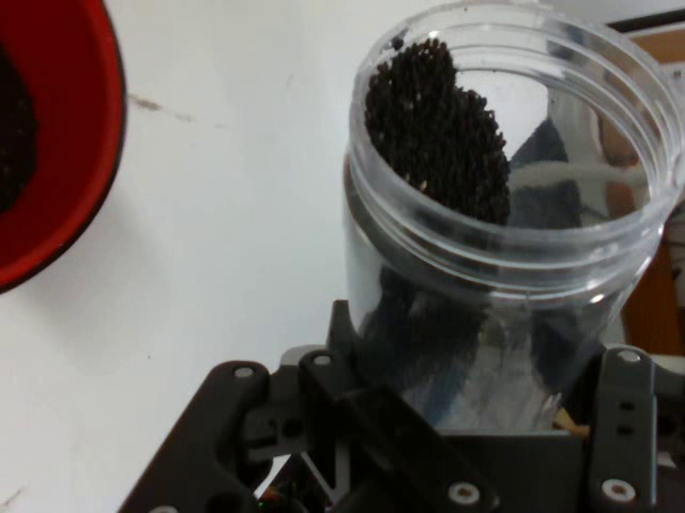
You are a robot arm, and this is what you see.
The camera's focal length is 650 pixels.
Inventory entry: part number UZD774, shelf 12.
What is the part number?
The part number is UZD774.
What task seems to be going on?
The gripper seems to be pouring or moving dark grains using a clear jar.
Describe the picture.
A black gripper holds a clear, open plastic jar with small dark grains inside, above a white surface with a red container partly in view on the left.
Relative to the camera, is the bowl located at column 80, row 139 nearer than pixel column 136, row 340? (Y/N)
Y
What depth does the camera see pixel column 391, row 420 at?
112 mm
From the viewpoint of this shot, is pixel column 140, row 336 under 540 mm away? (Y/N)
Y
